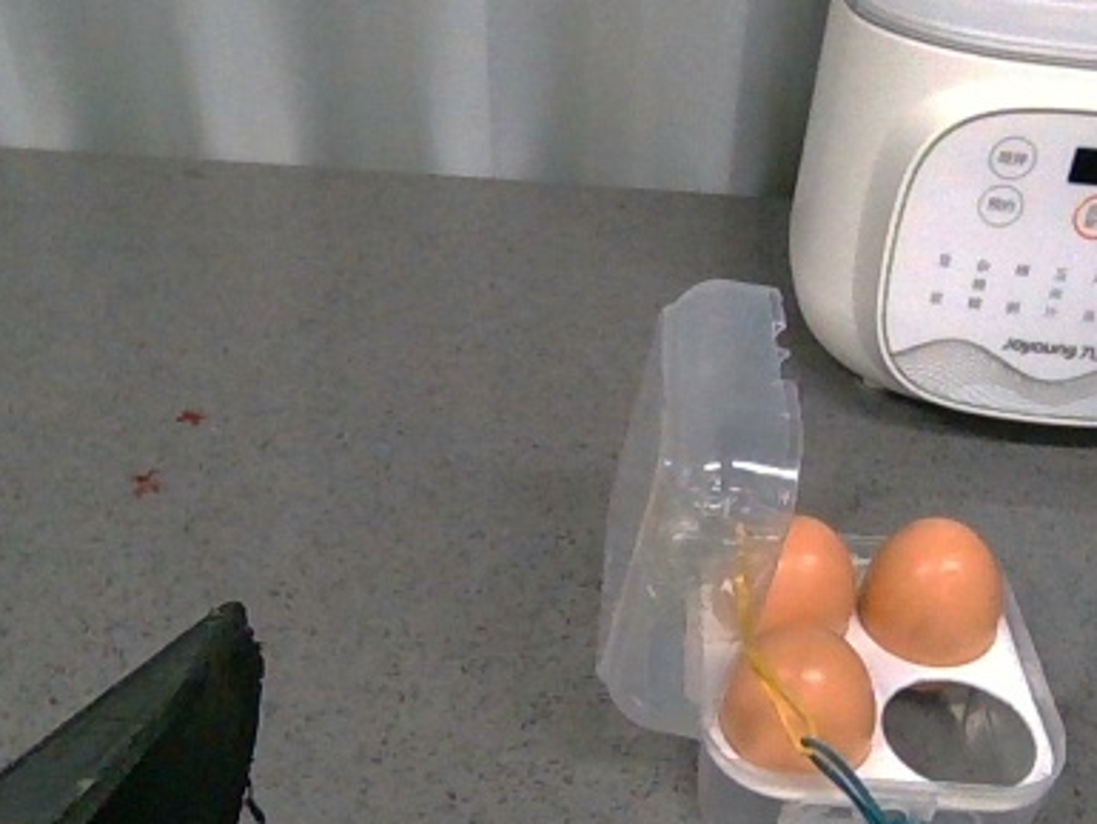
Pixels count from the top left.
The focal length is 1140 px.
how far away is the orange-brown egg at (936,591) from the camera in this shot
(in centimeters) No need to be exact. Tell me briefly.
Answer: Somewhere near 33 cm.
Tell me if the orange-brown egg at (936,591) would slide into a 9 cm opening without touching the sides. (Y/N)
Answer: Y.
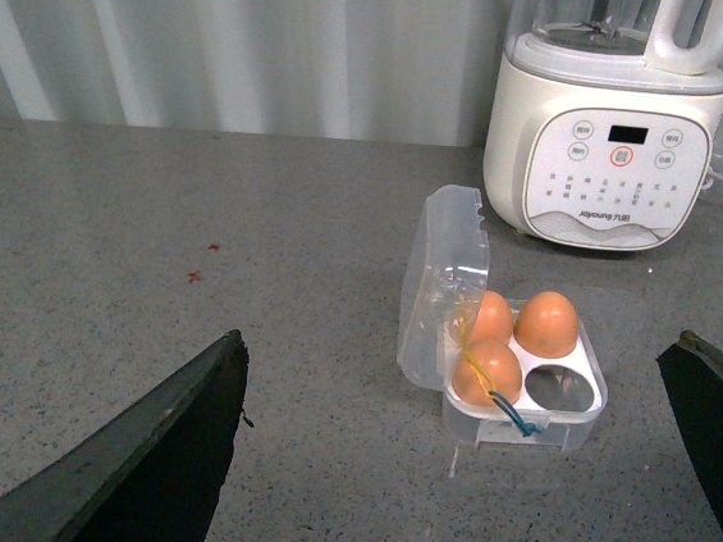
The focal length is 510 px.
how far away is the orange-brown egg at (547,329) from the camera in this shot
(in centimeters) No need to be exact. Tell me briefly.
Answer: Somewhere near 33 cm.
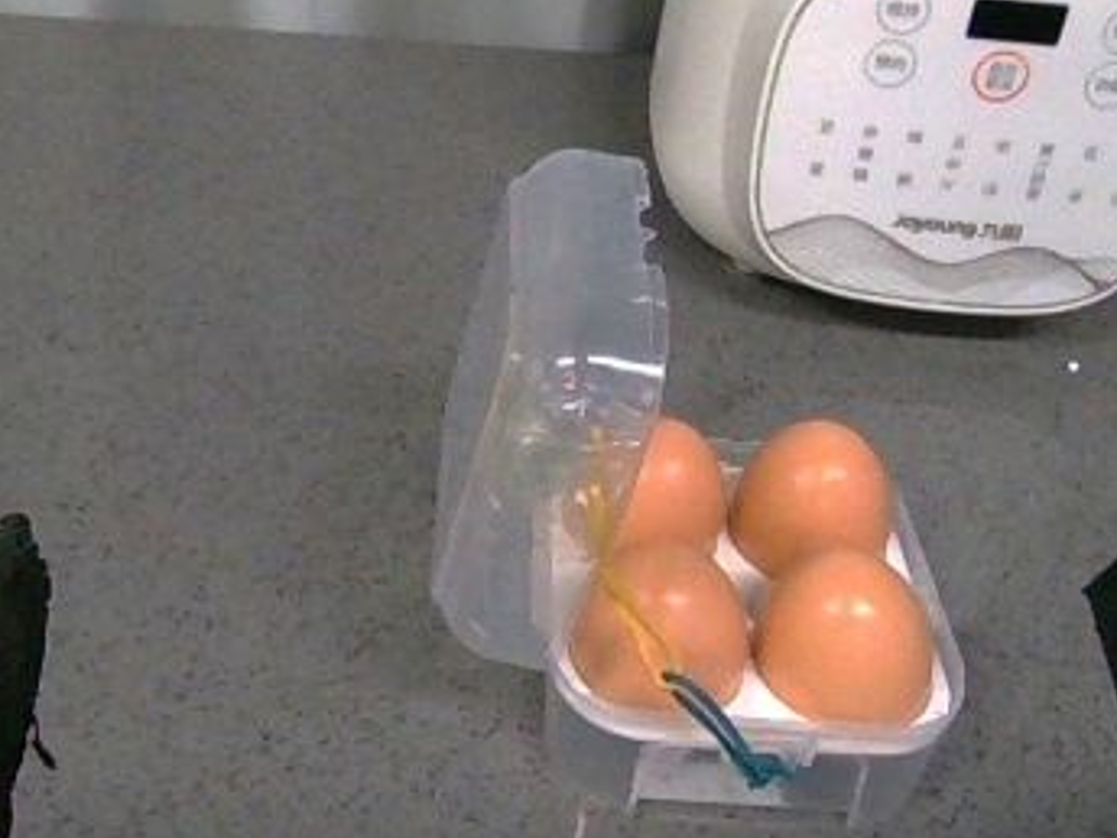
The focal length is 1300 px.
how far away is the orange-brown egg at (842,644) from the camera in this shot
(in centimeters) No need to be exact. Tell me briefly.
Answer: Somewhere near 29 cm.
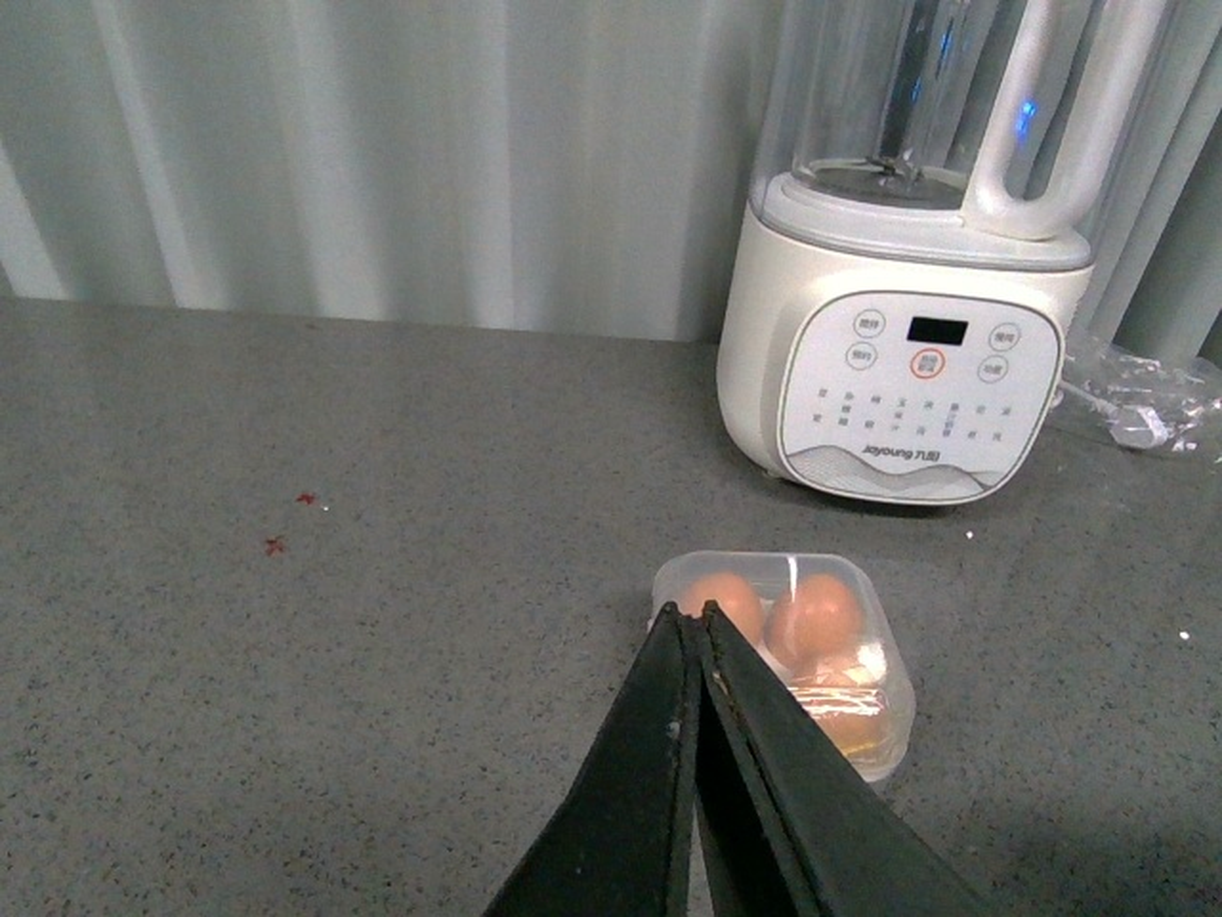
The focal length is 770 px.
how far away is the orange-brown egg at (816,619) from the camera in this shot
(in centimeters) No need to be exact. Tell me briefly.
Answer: Somewhere near 32 cm.
